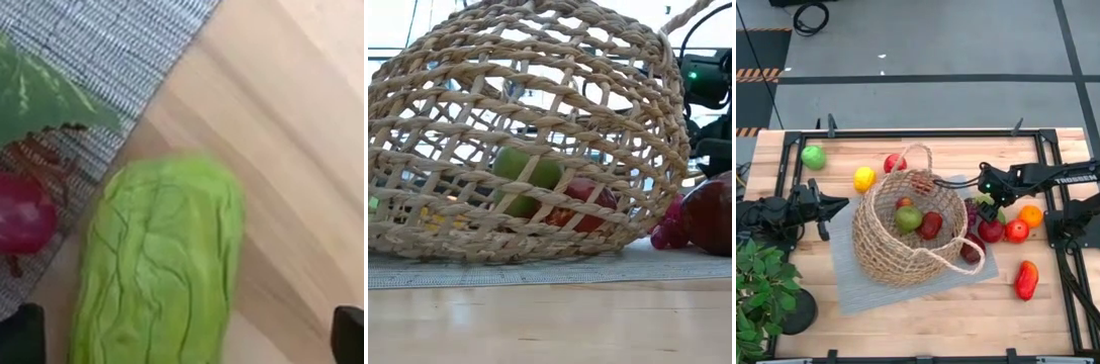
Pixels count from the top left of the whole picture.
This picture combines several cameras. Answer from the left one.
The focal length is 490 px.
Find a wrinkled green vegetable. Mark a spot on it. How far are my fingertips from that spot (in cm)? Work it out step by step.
Where the fingertips would meet: pixel (198, 323), depth ≈ 10.9 cm
Wrinkled green vegetable: pixel (146, 328), depth ≈ 10.2 cm
Forward = object depth − fingertip depth = 10.2 − 10.9 = -0.7 cm
Right of the fingertips ≈ -1.1 cm
Down from the fingertips ≈ 0.0 cm
Straight-line distance = √(forward² + right² + down²) = √((-0.7)² + (-1.1)² + 0.0²) = 1.3 cm
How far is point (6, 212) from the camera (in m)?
0.10
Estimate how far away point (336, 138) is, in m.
0.13
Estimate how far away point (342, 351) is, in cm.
10.3
